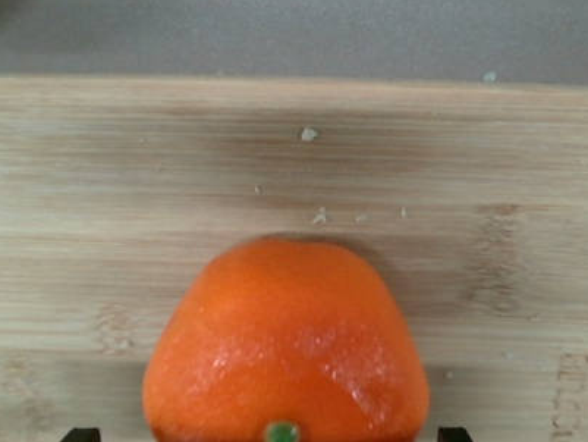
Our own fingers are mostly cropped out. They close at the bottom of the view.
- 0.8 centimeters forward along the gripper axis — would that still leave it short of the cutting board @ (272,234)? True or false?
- True
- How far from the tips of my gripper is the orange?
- The gap from the gripper tips to the orange is around 4 centimeters.
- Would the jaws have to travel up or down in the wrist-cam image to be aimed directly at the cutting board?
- As shown by the wrist cam, the gripper reaches the cutting board in aim by moving up.
